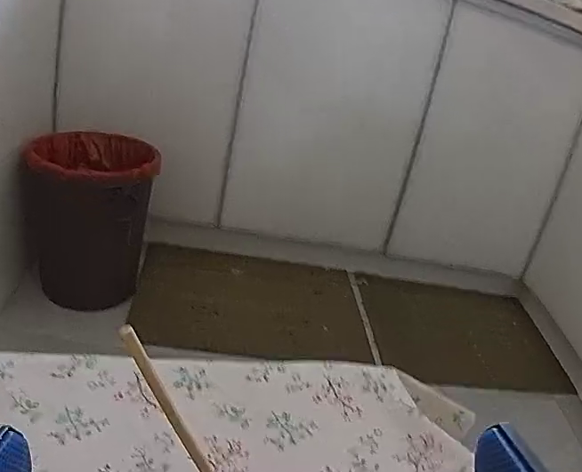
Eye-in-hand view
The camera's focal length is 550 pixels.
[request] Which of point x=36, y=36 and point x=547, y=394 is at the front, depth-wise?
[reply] Point x=36, y=36.
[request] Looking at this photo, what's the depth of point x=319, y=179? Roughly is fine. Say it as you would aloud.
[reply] One hundred twenty-two centimetres.
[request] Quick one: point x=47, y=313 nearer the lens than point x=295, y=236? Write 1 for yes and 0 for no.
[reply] 1
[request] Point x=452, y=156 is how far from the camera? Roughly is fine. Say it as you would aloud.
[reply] One hundred twenty-one centimetres.
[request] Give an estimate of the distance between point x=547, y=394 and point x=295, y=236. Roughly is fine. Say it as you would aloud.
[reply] Sixty-eight centimetres.
